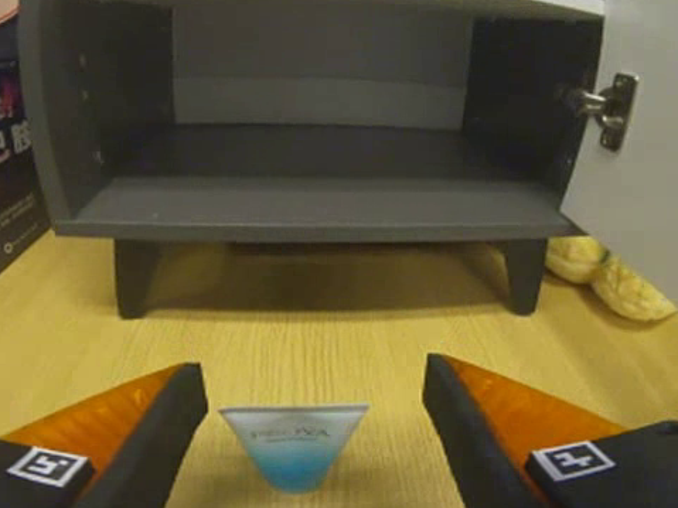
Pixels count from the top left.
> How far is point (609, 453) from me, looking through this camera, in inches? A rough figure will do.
3in
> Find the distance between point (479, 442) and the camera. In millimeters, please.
101mm
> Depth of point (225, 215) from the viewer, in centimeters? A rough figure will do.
32cm
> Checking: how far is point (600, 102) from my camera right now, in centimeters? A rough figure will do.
27cm
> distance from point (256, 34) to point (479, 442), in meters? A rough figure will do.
0.52m
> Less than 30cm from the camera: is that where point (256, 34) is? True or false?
false
